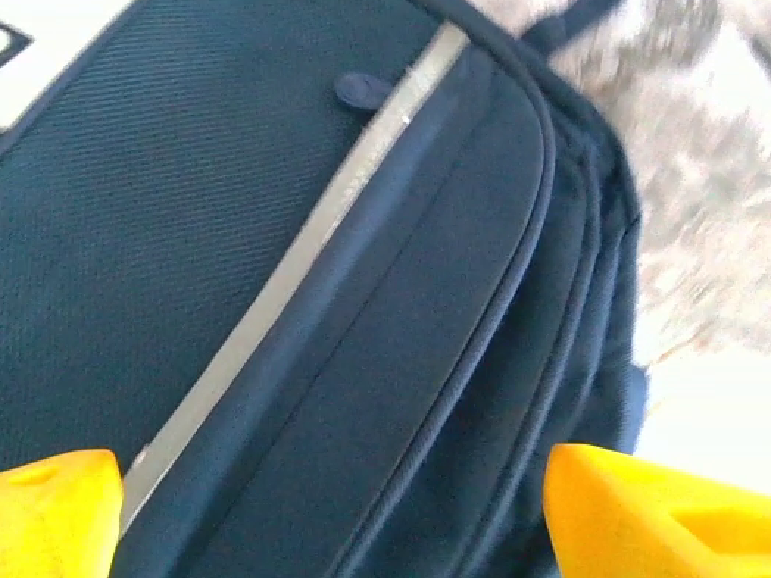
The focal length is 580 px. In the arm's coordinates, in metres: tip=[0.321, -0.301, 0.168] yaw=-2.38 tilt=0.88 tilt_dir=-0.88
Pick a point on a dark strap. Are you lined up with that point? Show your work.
Dark strap: pixel (598, 2)
Going straight down, the gripper lands at: (309, 499)
Offset right in the picture ≈ 0.179 m
Offset up in the picture ≈ 0.291 m
Picture right, in the arm's axes = (cos(yaw), sin(yaw)) = (cos(-2.38), sin(-2.38)) = (-0.724, -0.690)
Picture up, in the arm's axes = (-sin(yaw), cos(yaw)) = (0.690, -0.724)
Move = offset right · picture right + offset up · picture up = 0.179 · (-0.724, -0.690) + 0.291 · (0.690, -0.724) = (0.071, -0.334) m
Goal = tip + move = (0.321, -0.301) + (0.071, -0.334) = (0.392, -0.635) m
Length of the move = √(0.071² + (-0.334)²) = 0.341 m
Lined up (within 0.02 m)? 0.341 ≥ 0.02, so no
